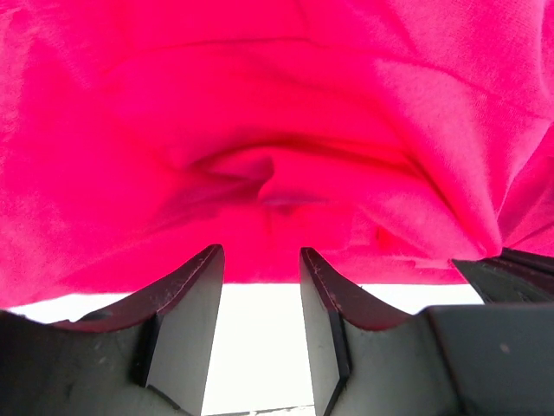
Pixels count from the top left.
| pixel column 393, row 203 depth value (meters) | 0.154 |
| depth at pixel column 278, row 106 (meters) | 0.146 |
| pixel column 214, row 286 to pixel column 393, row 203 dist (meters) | 0.087 |
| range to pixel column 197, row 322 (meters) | 0.105 |
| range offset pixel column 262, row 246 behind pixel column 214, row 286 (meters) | 0.067 |
